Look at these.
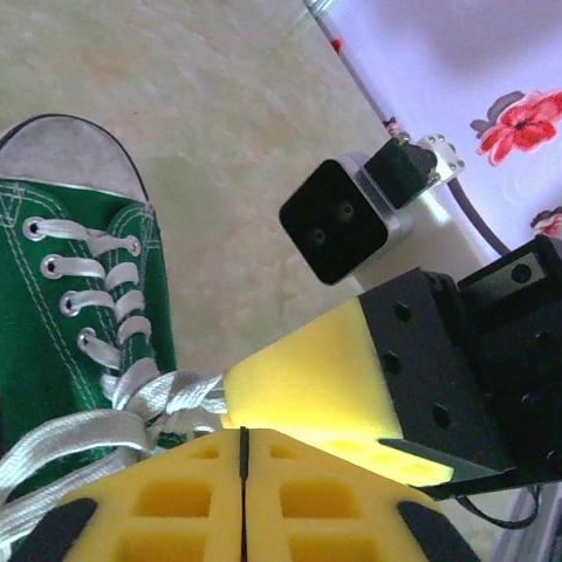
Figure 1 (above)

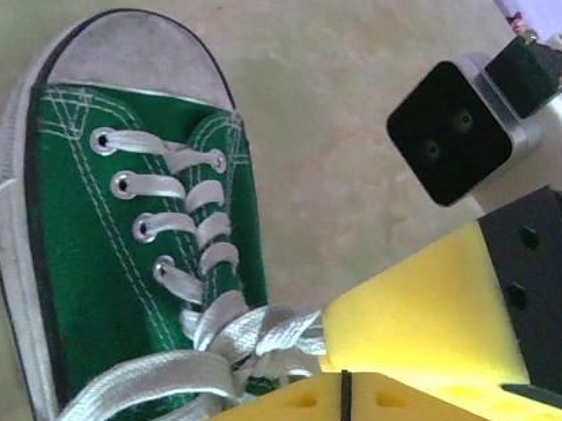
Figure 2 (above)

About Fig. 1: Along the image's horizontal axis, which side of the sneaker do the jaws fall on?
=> Right
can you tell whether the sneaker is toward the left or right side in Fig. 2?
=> Left
